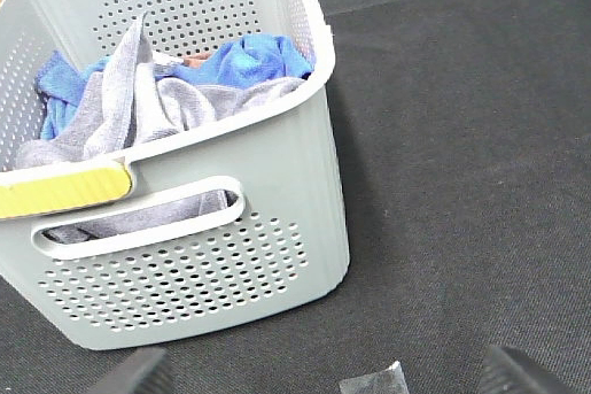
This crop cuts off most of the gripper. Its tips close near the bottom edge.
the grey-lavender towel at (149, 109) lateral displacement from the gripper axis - 12 cm left
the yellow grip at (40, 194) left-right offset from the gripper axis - 14 cm left
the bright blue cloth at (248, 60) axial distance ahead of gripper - 43 cm
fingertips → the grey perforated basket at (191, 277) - 27 cm
